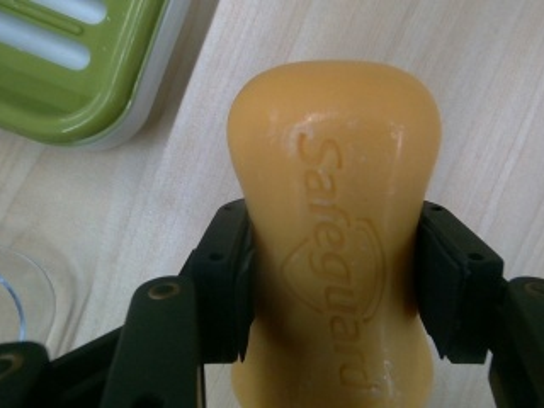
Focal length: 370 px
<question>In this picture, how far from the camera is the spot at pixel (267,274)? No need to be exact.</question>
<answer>81 millimeters</answer>
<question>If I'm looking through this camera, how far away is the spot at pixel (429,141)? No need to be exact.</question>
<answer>75 millimeters</answer>
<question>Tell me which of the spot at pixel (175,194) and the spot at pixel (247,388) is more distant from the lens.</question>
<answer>the spot at pixel (175,194)</answer>
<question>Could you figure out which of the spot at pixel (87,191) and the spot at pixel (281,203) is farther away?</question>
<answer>the spot at pixel (87,191)</answer>
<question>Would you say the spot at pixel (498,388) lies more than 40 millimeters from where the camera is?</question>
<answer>yep</answer>
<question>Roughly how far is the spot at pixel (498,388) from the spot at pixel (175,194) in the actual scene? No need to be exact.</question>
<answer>123 millimeters</answer>
